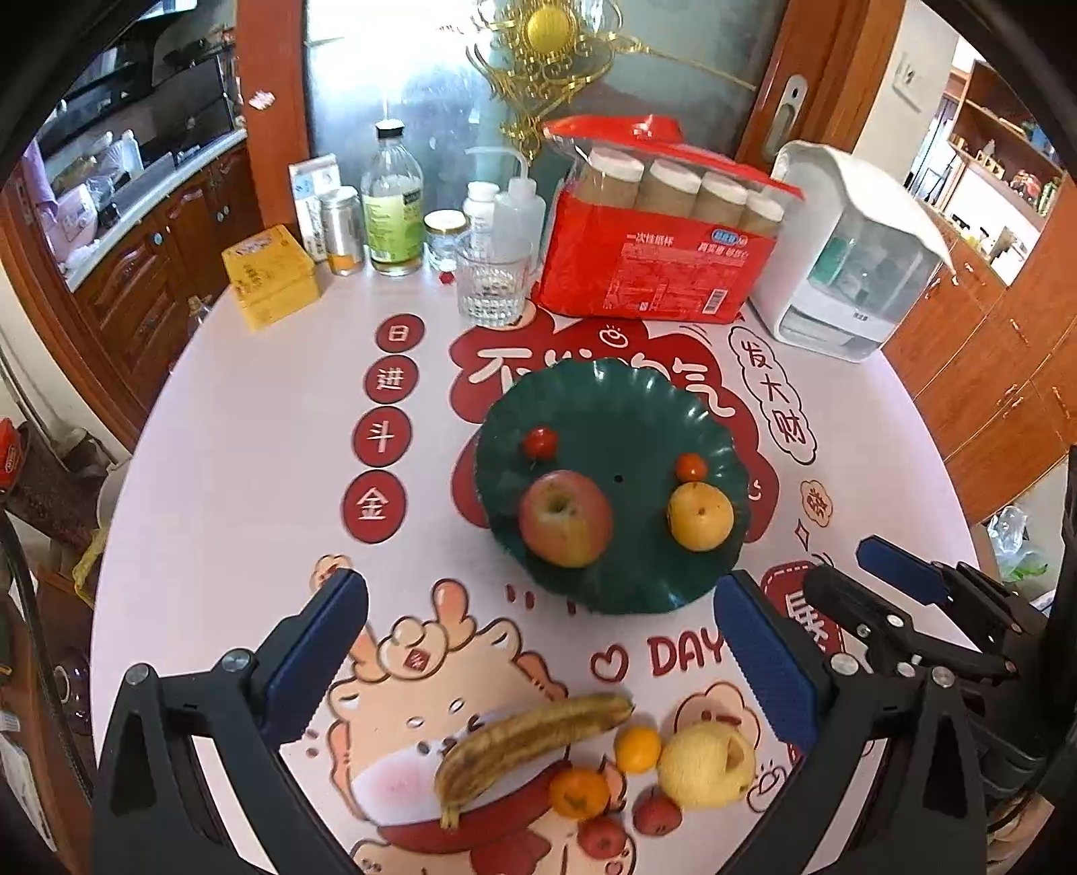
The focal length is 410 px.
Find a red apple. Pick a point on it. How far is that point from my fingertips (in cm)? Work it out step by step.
Where the fingertips would meet: pixel (535, 564), depth ≈ 13.1 cm
Red apple: pixel (566, 517), depth ≈ 26.3 cm
Ahead = object depth - fingertip depth = 26.3 - 13.1 = 13.2 cm
Right of the fingertips ≈ 2.0 cm
Down from the fingertips ≈ 0.5 cm
Distance = √(ahead² + right² + down²) = √(13.2² + 2.0² + 0.5²) = 13.4 cm
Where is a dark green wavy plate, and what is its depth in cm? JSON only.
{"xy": [622, 423], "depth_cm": 37.8}
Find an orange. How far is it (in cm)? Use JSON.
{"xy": [577, 791], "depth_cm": 19.4}
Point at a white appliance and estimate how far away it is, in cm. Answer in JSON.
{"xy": [858, 250], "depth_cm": 37.2}
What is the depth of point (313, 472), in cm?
31.9
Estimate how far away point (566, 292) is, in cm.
42.9
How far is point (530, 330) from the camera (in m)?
0.444
